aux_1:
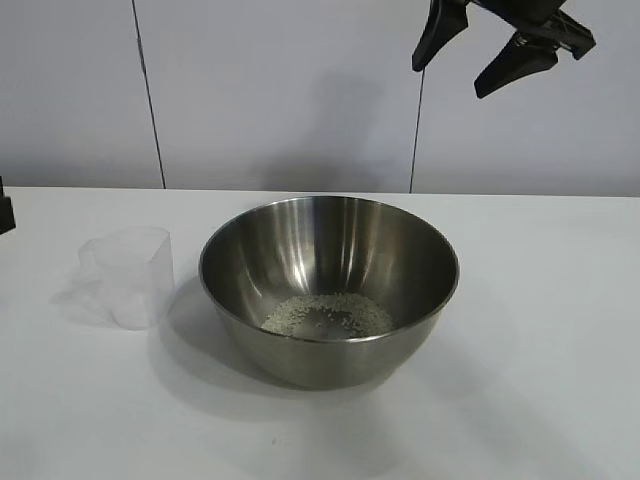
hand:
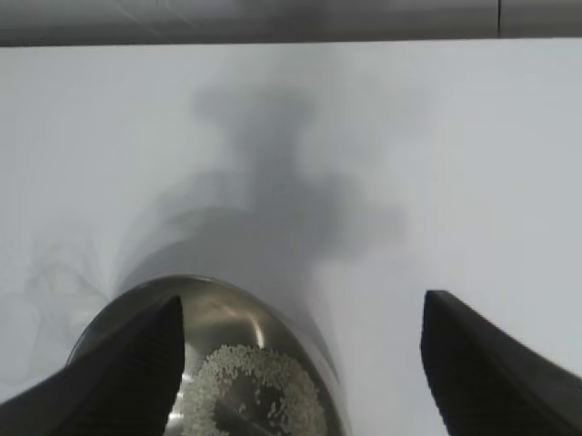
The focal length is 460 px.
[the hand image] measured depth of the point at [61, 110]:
477 millimetres
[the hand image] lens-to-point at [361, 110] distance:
364 millimetres
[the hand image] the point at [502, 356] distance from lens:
86 millimetres
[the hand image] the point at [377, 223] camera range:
339 millimetres
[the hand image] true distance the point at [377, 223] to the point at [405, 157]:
53 millimetres
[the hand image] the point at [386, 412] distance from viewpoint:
310 millimetres
